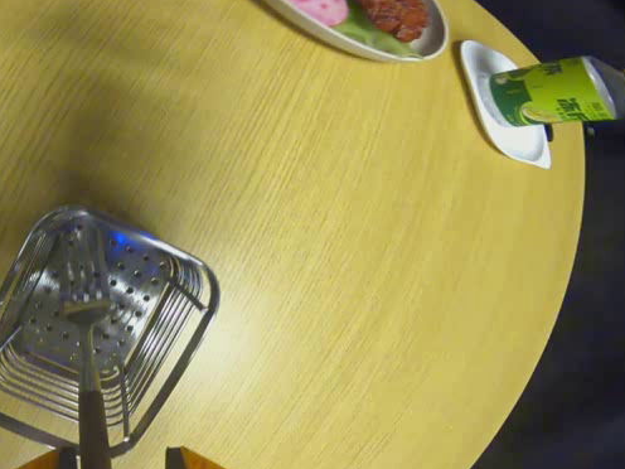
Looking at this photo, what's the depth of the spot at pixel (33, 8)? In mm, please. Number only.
202

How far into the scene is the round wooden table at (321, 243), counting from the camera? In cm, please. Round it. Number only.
28

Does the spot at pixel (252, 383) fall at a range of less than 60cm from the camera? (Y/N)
Y

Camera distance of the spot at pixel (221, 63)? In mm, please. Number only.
259

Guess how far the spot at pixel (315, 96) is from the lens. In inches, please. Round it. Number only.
11

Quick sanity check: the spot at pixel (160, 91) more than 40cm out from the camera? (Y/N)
N

